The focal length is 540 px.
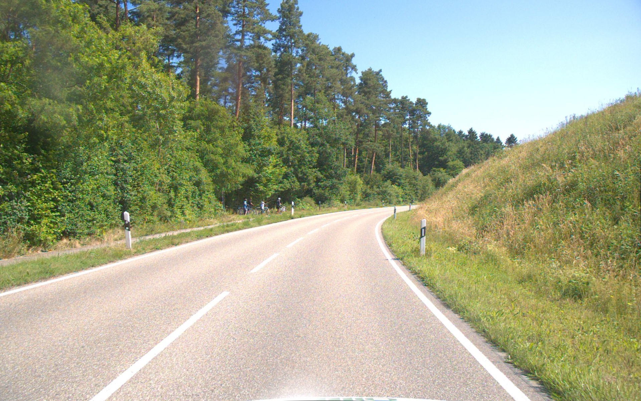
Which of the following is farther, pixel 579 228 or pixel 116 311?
pixel 579 228

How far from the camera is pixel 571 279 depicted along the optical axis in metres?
8.85

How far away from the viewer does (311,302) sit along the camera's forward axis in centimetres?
794

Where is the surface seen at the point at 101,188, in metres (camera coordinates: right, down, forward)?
(-8.68, -0.33, 20.84)

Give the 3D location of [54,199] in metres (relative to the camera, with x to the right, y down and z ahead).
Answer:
(-8.94, 0.08, 17.78)

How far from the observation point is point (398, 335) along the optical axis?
20.1 feet

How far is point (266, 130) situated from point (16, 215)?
149 feet

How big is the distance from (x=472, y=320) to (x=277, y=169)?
53882 mm

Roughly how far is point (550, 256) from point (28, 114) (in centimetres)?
1339

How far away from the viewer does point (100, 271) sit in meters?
10.7

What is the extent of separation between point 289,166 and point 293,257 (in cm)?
5805

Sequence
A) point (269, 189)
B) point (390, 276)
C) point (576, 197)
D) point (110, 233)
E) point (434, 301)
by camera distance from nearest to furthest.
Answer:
point (434, 301) → point (390, 276) → point (576, 197) → point (110, 233) → point (269, 189)

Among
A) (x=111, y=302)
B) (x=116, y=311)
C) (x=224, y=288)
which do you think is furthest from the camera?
(x=224, y=288)

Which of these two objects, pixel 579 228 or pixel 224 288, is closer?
pixel 224 288

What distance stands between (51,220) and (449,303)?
13.9 m

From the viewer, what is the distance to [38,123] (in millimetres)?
14666

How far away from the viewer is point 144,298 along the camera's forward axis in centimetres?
789

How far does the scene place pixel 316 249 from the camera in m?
16.0

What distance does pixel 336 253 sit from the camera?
14.9 meters

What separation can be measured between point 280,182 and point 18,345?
203 feet

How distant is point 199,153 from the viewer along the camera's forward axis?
40.1 m

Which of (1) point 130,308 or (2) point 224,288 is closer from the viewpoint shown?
(1) point 130,308

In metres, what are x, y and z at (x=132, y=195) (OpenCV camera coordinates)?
(-8.50, -0.07, 23.67)
